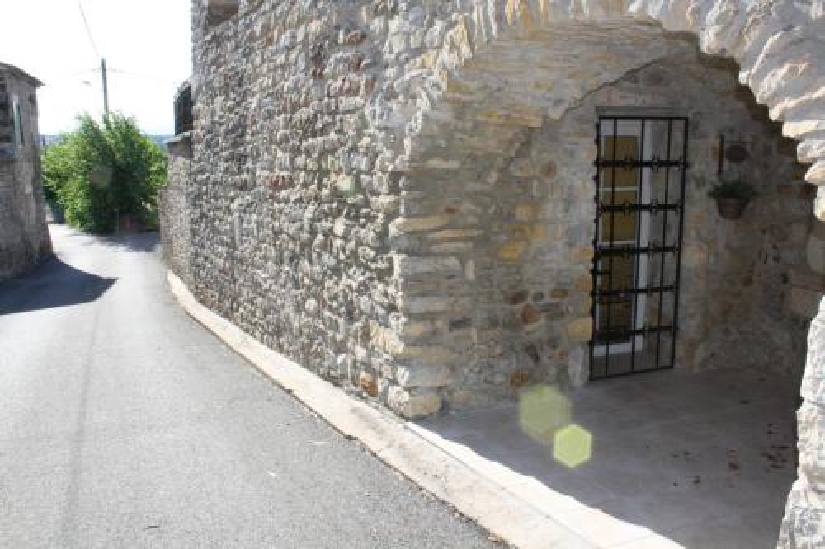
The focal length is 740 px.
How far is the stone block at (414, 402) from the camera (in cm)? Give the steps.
Endpoints: (386, 400), (442, 406)
True size ≈ 36.3 cm
Apparent size = √((442 − 386)² + (406 − 400)²) = 56 px
Distance = focal length × true size ÷ apparent size = 740 × 36.3 ÷ 56 = 479.7 cm
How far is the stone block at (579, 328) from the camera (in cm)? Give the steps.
Endpoints: (566, 329), (592, 329)
True size ≈ 17.8 cm
Apparent size = 592 − 566 = 26 px
Distance = focal length × true size ÷ apparent size = 740 × 17.8 ÷ 26 = 506.6 cm
